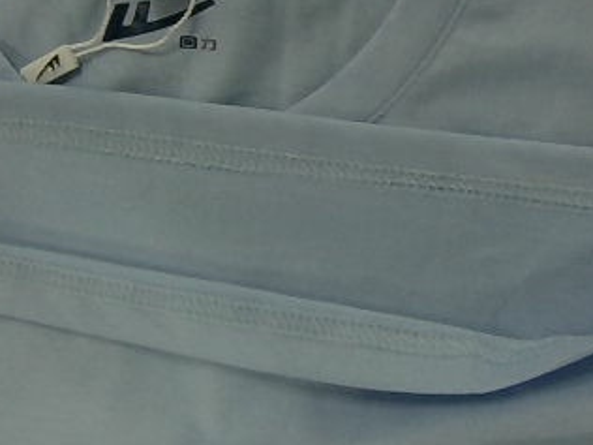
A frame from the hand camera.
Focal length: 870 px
Pixel (104, 363) and pixel (541, 430): distance, in inches? No need to be exact. Just the number.
5
Is the separation between pixel (70, 323) and the camera under 7 in?
no
What is the depth value of pixel (104, 363), in inches? No need to be exact. Just the number.
11
How far is pixel (524, 138) from where the picture was taken, in inches? No need to be exact. Just the number.
10
Under 20 in from the camera, pixel (541, 430)?
yes
Compute the depth of pixel (415, 141) in camera coordinates. Use inches. No need to be exact. Just the number.
10
